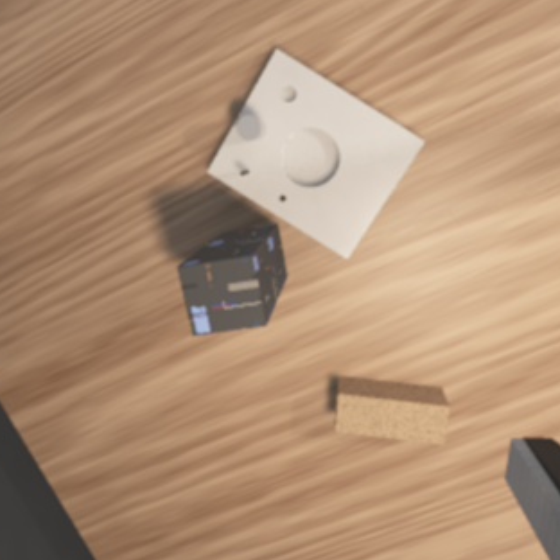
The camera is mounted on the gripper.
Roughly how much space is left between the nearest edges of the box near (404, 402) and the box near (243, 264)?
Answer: 112 mm
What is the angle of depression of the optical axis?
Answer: 73°
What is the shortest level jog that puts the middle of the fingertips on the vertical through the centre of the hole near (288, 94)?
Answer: 99 mm
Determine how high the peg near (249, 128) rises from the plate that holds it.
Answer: 28 mm
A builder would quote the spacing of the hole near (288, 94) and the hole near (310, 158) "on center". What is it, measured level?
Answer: 58 mm
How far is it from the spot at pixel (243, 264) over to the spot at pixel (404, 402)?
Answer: 218 mm
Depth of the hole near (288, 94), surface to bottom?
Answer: 7 mm
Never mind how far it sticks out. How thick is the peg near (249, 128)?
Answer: 21 mm
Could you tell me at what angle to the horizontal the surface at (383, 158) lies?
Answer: 0°
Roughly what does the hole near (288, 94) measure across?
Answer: 14 mm
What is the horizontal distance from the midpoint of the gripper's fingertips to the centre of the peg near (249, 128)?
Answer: 89 mm
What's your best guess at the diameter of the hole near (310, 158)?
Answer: 52 mm
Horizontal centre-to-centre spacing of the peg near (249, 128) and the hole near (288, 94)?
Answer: 42 mm
